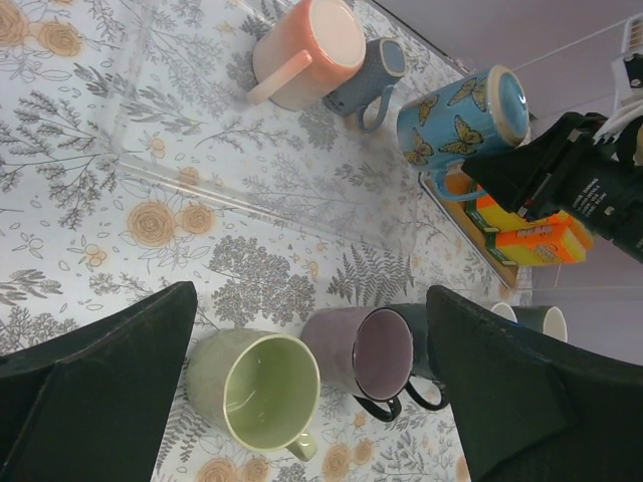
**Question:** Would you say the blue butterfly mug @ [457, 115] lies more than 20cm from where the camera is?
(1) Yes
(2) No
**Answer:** 1

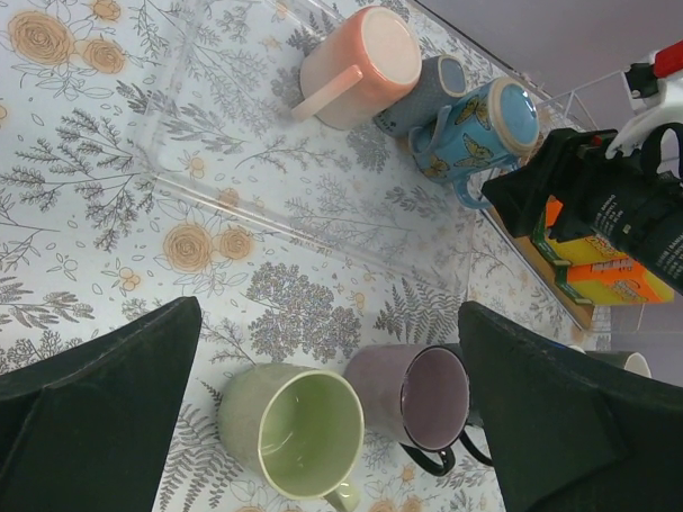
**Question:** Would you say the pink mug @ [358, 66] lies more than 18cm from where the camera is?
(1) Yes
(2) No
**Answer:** 1

